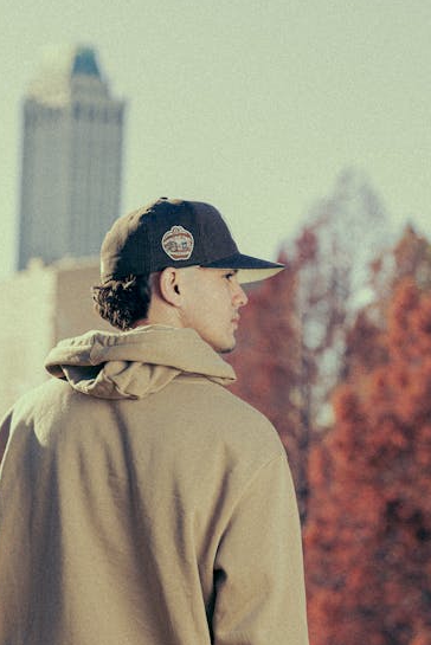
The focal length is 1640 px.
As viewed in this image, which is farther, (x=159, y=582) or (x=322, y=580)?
(x=322, y=580)

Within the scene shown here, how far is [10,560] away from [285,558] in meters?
0.56

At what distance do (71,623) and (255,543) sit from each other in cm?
37

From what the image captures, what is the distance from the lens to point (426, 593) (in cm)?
1816

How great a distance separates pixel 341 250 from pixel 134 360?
2422cm

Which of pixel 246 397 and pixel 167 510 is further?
pixel 246 397

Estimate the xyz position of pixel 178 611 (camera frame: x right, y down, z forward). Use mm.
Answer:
(-65, 503, 2851)

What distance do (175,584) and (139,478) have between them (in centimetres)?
20

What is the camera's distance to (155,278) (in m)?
3.15

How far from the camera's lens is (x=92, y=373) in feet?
10.0

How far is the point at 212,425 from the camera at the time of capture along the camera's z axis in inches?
114

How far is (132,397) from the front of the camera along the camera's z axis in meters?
2.94

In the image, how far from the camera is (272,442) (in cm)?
289

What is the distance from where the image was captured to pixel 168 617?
9.37 feet

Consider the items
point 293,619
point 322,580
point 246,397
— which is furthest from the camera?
point 246,397

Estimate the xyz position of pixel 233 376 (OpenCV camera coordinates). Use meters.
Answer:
(0.03, 0.10, 3.00)

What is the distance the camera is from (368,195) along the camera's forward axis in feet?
90.5

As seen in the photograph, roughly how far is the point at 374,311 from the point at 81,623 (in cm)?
2373

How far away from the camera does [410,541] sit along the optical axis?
18.1m

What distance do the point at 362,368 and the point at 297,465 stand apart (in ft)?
7.35

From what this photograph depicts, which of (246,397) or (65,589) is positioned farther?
(246,397)

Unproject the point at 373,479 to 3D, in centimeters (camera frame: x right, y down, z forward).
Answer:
(175, 175, 1822)

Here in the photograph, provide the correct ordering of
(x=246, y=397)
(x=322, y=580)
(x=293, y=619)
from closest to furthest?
(x=293, y=619) → (x=322, y=580) → (x=246, y=397)
